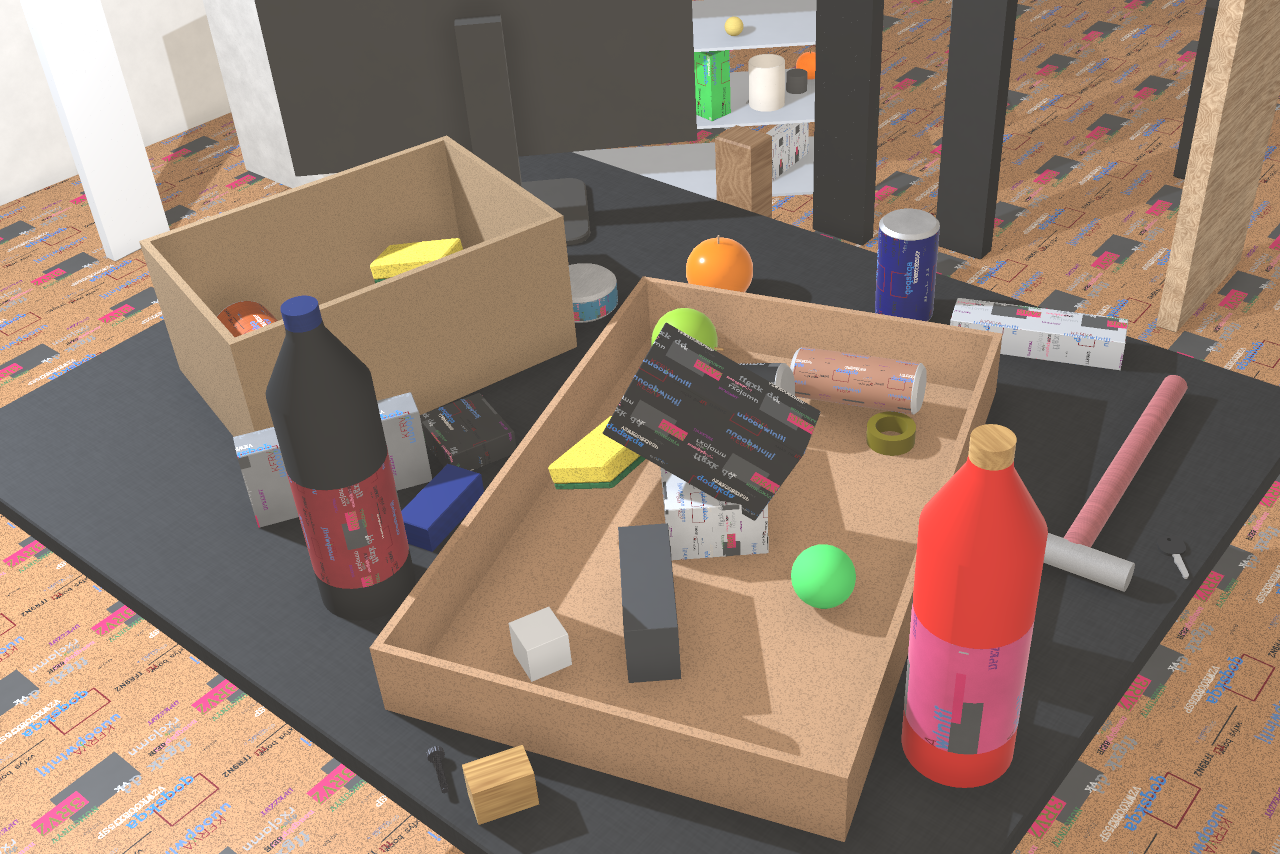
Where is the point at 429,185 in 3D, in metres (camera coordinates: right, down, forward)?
(-0.253, -0.291, 1.682)

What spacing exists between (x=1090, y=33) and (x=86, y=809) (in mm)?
3336

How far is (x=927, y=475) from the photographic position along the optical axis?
138.0cm

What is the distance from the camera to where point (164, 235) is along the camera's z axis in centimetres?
151.8

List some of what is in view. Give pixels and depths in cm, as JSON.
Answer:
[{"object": "monitor", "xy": [481, 81], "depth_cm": 170.0}, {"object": "ball", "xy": [823, 576], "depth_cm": 120.8}]

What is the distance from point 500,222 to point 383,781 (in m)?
0.718

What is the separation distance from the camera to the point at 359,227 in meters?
1.653

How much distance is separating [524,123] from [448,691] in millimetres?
870

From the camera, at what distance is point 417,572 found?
1.318 metres

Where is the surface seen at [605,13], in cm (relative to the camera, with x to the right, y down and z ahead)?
(-4.2, -49.9, 168.7)

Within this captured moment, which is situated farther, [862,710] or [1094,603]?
[1094,603]

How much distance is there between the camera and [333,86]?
1717mm

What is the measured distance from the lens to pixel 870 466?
1396 millimetres

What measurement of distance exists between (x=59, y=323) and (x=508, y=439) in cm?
202.8

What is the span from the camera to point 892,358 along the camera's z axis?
1.500 meters

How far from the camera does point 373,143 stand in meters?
1.766

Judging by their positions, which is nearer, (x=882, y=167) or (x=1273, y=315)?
(x=1273, y=315)

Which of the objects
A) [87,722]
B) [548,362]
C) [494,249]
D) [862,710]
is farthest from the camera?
[87,722]
